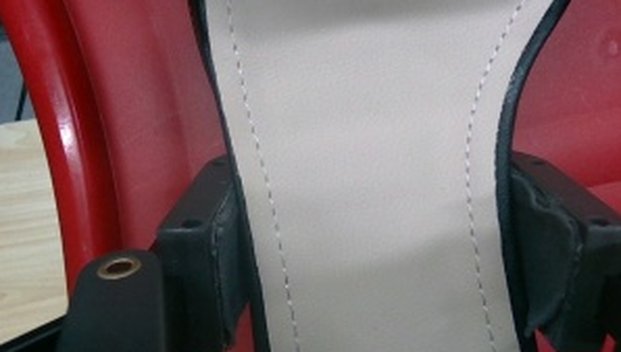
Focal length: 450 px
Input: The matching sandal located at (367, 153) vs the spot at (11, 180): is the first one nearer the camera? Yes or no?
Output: yes
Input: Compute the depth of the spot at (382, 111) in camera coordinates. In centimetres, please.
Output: 8.1 cm
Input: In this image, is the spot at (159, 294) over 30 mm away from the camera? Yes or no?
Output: yes
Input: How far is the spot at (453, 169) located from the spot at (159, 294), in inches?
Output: 2.1 in
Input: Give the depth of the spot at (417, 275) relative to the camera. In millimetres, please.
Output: 83 mm
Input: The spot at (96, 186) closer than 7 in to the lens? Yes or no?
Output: yes
